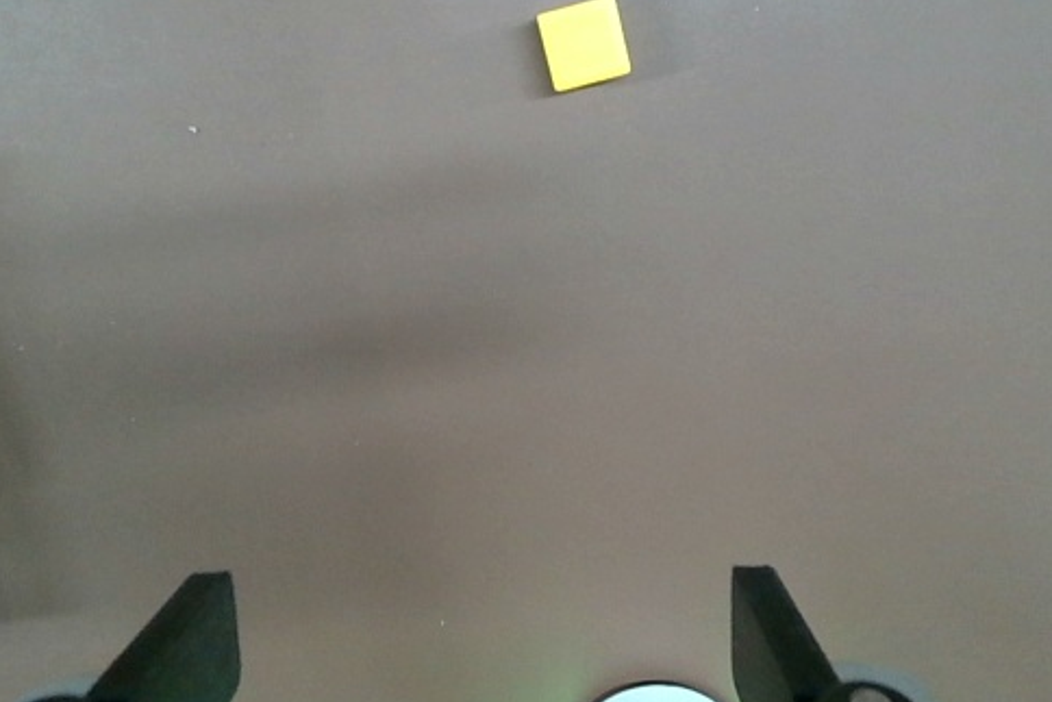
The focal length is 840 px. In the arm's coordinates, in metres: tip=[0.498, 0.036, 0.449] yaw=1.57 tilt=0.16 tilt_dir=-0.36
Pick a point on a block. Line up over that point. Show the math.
Block: at (585, 42)
Going straight down, the gripper lands at: (553, 190)
Offset right in the image ≈ 0.022 m
Offset up in the image ≈ 0.101 m
Image right, in the arm's axes = (cos(yaw), sin(yaw)) = (cos(1.57), sin(1.57)) = (0.001, 1.000)
Image up, in the arm's axes = (-sin(yaw), cos(yaw)) = (-1.000, 0.001)
Move = offset right * image right + offset up * image up = 0.022 * (0.001, 1.000) + 0.101 * (-1.000, 0.001) = (-0.101, 0.022) m
New position = tip + move = (0.498, 0.036) + (-0.101, 0.022) = (0.397, 0.058) m
Length of the move = sqrt((-0.101)^2 + 0.022^2) = 0.103 m
Lined up to begin with (within 0.02 m)? 0.103 >= 0.02, so no
